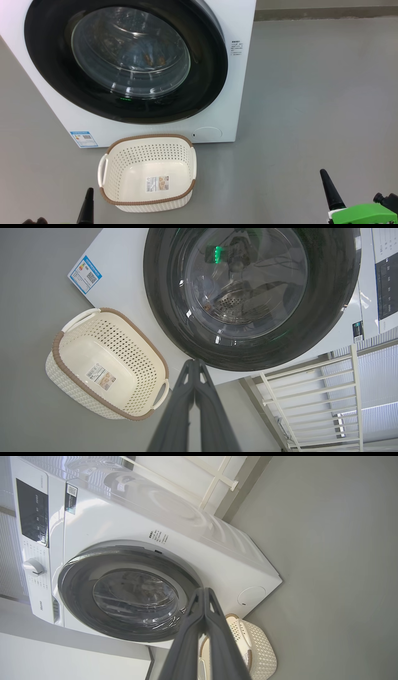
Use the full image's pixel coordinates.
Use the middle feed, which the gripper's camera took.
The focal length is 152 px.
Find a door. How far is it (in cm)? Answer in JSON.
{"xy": [326, 306], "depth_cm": 31.1}
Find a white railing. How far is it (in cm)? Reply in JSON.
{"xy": [310, 390], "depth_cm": 129.0}
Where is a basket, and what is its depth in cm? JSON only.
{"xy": [57, 343], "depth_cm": 27.7}
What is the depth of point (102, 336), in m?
0.467
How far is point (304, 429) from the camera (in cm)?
139.0
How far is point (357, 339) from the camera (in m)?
0.360
